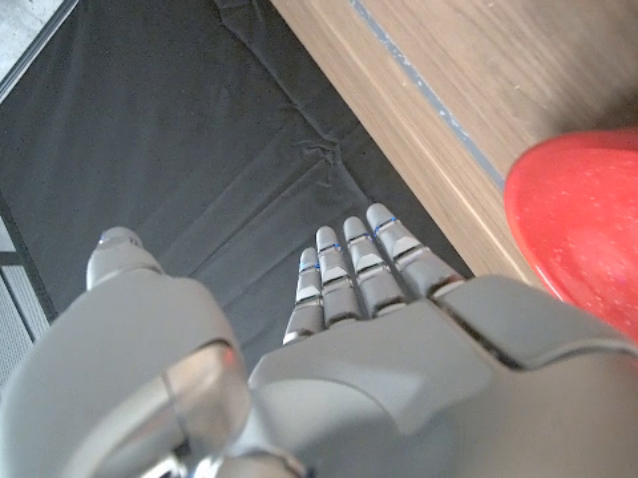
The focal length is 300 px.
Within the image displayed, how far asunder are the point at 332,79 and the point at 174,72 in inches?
15.53

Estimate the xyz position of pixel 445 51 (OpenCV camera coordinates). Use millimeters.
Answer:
(101, -138, 247)

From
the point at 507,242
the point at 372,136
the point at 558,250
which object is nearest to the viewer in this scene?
the point at 558,250

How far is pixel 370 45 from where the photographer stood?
0.35 meters

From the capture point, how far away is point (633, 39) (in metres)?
0.14

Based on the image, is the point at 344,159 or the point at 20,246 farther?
the point at 20,246

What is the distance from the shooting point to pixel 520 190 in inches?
7.22

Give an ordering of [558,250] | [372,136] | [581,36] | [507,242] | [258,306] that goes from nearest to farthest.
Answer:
[581,36], [558,250], [507,242], [372,136], [258,306]

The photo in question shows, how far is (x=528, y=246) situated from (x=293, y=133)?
49.5cm

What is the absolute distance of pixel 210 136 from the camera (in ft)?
2.14

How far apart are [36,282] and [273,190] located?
2.206 ft

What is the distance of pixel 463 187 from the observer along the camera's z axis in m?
0.36

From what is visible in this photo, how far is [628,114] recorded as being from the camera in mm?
159

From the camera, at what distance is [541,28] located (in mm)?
171

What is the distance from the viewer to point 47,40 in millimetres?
771

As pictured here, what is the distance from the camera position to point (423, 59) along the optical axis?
0.919ft

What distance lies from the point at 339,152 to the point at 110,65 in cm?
62.8

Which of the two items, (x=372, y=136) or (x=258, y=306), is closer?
(x=372, y=136)

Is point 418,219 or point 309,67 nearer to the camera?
point 418,219

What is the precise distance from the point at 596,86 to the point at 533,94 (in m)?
0.04

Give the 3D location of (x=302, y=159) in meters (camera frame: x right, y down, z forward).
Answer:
(-0.036, -0.148, 0.607)

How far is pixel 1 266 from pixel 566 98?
1.98m

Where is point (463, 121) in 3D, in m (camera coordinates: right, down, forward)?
(0.131, -0.099, 0.283)
